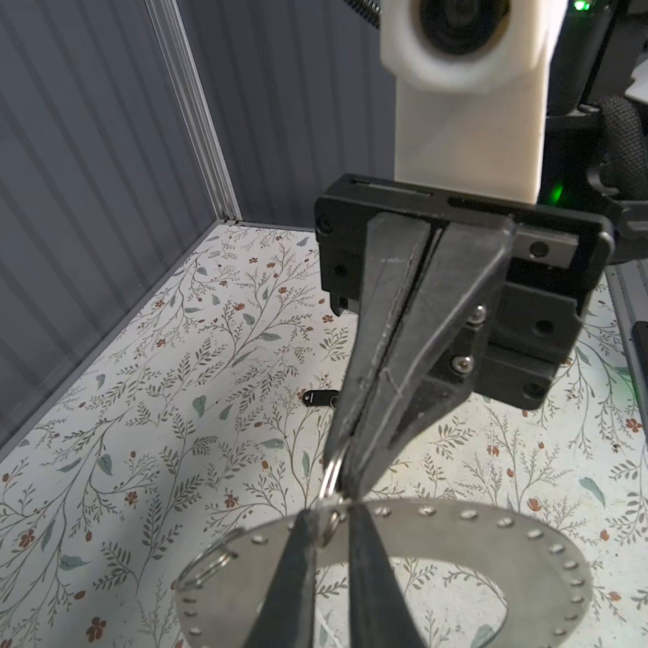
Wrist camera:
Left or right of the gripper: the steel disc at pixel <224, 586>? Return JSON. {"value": "left"}
